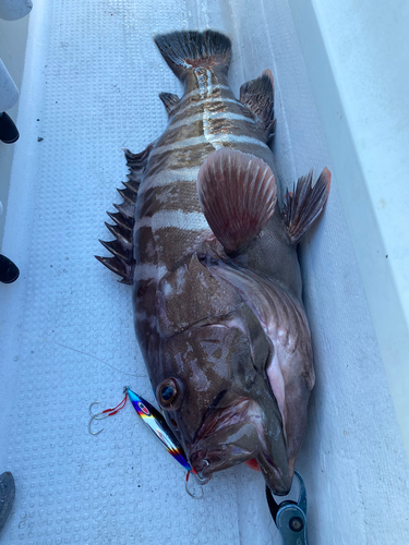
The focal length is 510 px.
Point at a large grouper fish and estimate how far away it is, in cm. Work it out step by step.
Pixel: (219, 269)
Opposite edges: (193, 34), (275, 492)
Span in pixels = √((275 - 193)² + (492 - 34)²) = 465 px
Physical span ≈ 72.0 cm
Distance = focal length · physical span / span in pixels = 510 · 72.0 / 465 = 79.0 cm
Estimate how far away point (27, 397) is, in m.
0.982
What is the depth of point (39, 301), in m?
1.056
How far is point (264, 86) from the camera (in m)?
1.069
